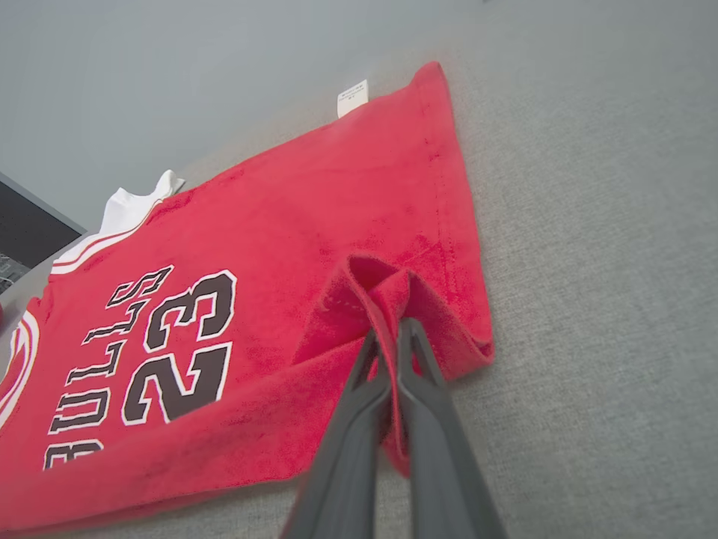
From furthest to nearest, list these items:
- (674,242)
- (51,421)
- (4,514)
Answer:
1. (51,421)
2. (4,514)
3. (674,242)

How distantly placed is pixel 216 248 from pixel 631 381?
24.5 centimetres

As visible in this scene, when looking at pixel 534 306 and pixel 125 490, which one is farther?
pixel 125 490

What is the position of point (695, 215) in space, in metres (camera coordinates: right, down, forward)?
(0.126, -0.021, 0.128)

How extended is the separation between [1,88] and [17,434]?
0.709 metres

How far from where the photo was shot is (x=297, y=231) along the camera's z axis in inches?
8.90

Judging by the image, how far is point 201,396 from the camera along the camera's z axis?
18.7 centimetres

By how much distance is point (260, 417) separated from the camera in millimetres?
148

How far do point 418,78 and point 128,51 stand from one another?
59.9cm

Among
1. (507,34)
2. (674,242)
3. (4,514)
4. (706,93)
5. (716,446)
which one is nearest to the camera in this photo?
(716,446)

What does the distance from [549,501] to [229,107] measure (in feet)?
2.514

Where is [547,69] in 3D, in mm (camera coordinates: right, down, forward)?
(113, -120, 221)

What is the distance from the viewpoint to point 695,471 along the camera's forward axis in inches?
3.53

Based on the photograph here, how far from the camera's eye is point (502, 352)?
0.434ft

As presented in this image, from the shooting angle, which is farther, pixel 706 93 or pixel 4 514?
pixel 4 514

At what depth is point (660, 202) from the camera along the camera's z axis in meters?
0.137

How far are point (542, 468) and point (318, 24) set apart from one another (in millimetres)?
689

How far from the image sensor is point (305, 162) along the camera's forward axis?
273 millimetres

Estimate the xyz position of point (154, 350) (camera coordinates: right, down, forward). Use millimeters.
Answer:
(-122, 49, 227)

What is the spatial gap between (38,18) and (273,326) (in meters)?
0.733

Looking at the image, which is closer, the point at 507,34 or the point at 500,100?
the point at 500,100

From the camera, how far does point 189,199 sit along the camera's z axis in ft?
1.106

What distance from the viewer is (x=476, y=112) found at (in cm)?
22.5
